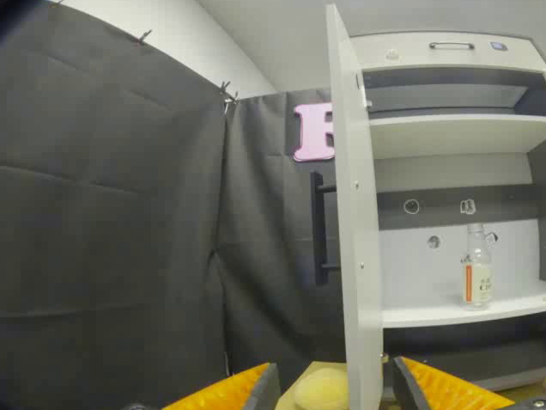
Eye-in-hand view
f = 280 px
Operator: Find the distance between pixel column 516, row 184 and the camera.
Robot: ~22.8 inches
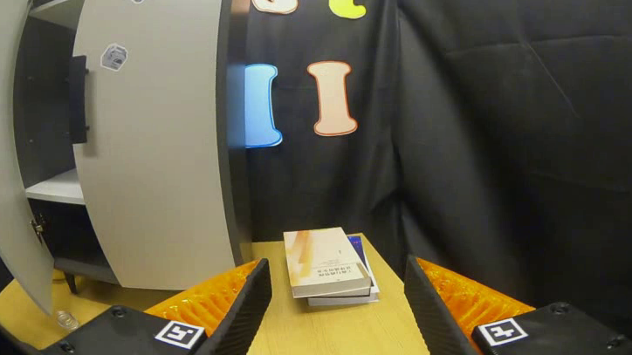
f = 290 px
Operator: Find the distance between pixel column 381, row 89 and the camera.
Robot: ~41.1 inches
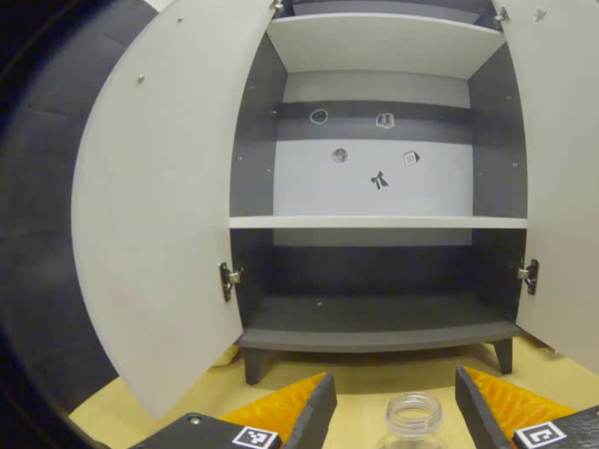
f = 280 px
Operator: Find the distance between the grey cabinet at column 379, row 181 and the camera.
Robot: ~25.6 inches
